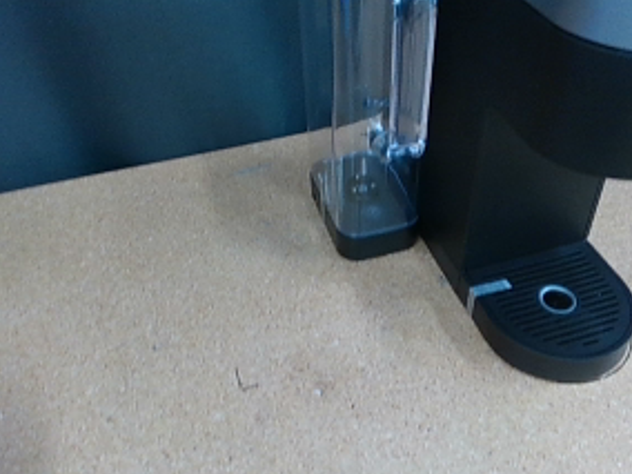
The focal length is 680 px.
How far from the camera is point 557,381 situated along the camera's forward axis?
0.51 metres

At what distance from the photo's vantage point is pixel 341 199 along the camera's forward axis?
567mm

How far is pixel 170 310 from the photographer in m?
0.58

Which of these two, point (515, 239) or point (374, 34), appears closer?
point (374, 34)

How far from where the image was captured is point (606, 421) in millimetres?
482

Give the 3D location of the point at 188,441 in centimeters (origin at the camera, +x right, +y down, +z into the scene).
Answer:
(-9.0, 14.4, 48.8)

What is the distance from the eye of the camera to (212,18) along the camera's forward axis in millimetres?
660

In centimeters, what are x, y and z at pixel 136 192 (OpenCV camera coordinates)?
(-17.9, -4.5, 69.2)

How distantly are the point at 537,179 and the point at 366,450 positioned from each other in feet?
0.76

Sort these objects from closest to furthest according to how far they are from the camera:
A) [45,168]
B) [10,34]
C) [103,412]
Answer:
[103,412]
[10,34]
[45,168]

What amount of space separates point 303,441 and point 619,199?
0.39m

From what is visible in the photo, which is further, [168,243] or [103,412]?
[168,243]

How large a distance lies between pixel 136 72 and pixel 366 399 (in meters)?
0.39

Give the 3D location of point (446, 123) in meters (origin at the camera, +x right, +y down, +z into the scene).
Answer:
(0.097, -0.085, 0.503)

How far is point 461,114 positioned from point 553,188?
0.323ft

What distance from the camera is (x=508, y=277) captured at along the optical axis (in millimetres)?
547

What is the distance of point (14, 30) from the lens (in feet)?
2.04

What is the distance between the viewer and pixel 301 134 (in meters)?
0.76

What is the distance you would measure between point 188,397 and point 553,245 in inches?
12.43

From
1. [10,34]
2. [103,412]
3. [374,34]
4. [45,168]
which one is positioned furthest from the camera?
[45,168]

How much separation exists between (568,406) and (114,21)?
20.09 inches

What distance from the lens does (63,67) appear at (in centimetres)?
65.4

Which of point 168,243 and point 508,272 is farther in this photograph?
point 168,243
